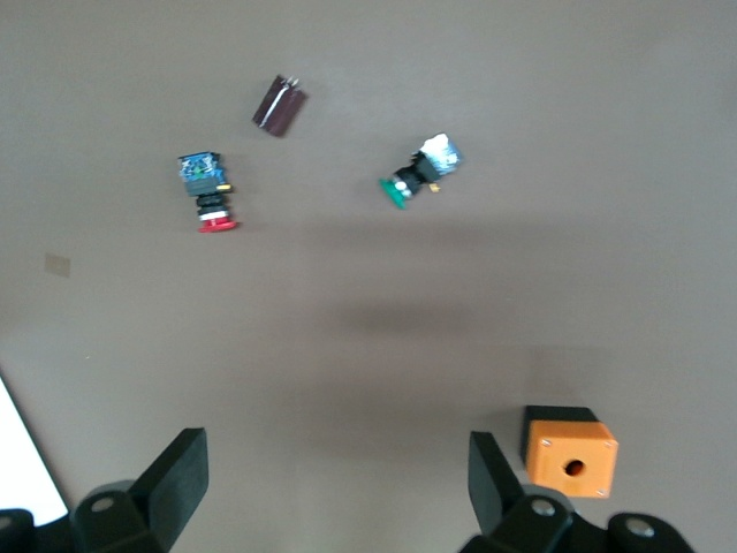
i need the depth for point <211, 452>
0.558 meters

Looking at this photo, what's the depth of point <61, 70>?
0.452 meters

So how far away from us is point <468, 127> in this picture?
0.440 meters

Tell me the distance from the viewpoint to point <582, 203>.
0.451 meters

